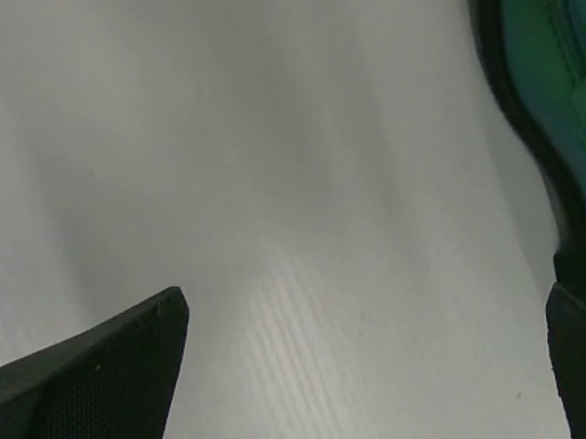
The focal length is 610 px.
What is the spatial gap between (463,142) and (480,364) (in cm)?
11.1

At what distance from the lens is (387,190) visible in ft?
0.919

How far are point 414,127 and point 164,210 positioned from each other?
0.400ft

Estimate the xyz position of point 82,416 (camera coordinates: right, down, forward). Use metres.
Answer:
(-0.033, 0.032, 0.101)

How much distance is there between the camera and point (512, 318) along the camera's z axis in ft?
0.984

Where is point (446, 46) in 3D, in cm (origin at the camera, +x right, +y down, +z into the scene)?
(7.6, -8.6, 29.4)

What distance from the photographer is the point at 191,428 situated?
0.247 m

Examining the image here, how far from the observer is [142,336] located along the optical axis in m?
0.125

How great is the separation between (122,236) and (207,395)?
0.072 metres

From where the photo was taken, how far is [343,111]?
27.5 centimetres

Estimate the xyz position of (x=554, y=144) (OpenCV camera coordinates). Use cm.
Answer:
(12.6, -3.7, 28.0)

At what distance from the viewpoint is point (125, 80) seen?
0.806ft

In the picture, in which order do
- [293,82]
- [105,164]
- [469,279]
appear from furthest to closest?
[469,279]
[293,82]
[105,164]

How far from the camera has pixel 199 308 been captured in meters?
0.250

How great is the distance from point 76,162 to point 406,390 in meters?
0.173

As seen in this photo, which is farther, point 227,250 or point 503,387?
point 503,387

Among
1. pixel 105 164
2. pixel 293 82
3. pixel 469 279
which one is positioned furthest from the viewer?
pixel 469 279

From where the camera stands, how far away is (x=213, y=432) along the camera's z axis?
250 millimetres

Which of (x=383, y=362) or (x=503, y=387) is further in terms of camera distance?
(x=503, y=387)

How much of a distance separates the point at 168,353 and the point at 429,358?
0.174m

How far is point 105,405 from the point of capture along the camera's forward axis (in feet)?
0.358

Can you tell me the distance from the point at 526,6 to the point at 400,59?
0.063 metres
